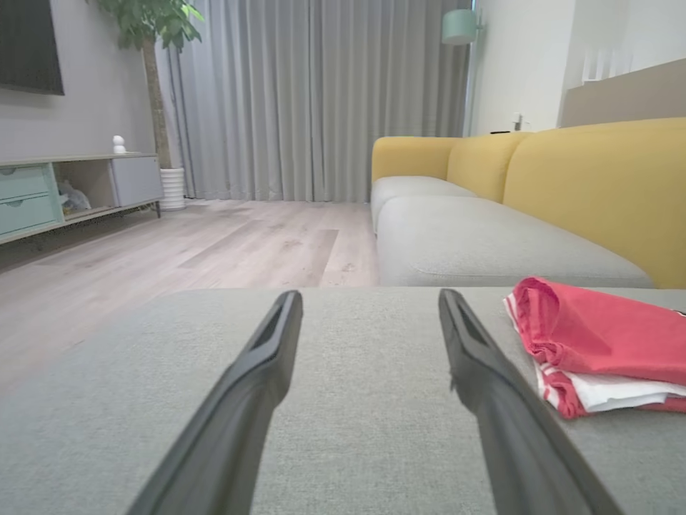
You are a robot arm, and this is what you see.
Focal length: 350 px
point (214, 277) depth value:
1.62 metres
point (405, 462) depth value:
0.22 metres
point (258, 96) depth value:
3.58 metres
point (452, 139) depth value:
2.78 metres
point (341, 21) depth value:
3.35 metres
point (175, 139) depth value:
3.71 metres
